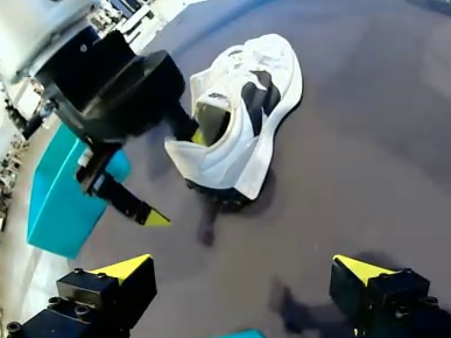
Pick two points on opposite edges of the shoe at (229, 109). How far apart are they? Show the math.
True span ≈ 12.2 cm
Edge pixels: (191, 93), (276, 130)
Span in the image = √((276 - 191)² + (130 - 93)²) = 93 px
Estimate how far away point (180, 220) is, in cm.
35.9
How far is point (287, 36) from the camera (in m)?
0.44
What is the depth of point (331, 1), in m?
0.44
